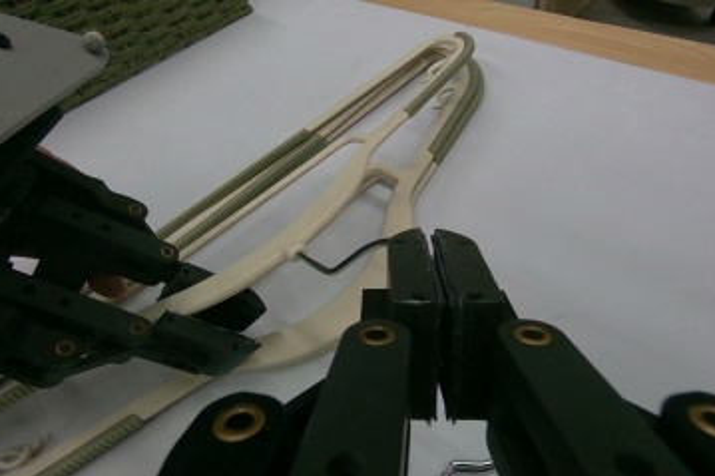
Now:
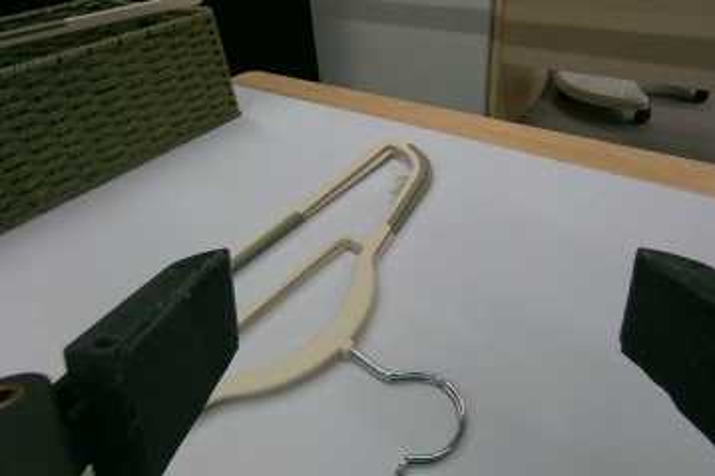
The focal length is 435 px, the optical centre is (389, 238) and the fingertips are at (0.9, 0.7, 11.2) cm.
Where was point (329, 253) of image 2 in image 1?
[356, 188]
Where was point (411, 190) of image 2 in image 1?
[458, 107]
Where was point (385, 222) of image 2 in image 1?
[426, 148]
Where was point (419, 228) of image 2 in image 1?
[467, 155]
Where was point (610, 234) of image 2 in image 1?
out of view
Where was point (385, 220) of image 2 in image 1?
[426, 146]
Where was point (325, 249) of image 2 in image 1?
[351, 183]
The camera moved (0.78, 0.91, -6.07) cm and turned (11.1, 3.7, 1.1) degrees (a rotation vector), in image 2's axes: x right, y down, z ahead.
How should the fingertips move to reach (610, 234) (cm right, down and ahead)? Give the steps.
Match in image 1: out of view, so can't triangulate
Depth by eye ≈ 31.5 cm
Right of the camera = (x - centre x) × depth / focal length = (610 - 389) × 31.5 / 435 = 16.0 cm
Down from the camera = (y - centre y) × depth / focal length = (234 - 238) × 31.5 / 435 = -0.3 cm
From the fingertips = (right, down, depth) - fingertips = (16.0, -0.3, 31.5) - (0.9, 0.7, 11.2) = (15.1, -1.0, 20.3) cm
If I closed now, would that point be between the fingertips? no
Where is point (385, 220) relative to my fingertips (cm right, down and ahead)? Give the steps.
Match in image 1: (426, 146)
Lens distortion: small, but the shift is too small to rely on once the turn is undone
Depth by eye ≈ 33.8 cm
Right of the camera = (x - centre x) × depth / focal length = (385 - 389) × 33.8 / 435 = -0.3 cm
Down from the camera = (y - centre y) × depth / focal length = (220 - 238) × 33.8 / 435 = -1.4 cm
From the fingertips = (right, down, depth) - fingertips = (-0.3, -1.4, 33.8) - (0.9, 0.7, 11.2) = (-1.2, -2.1, 22.6) cm
If I closed now, would that point be between the fingertips? no
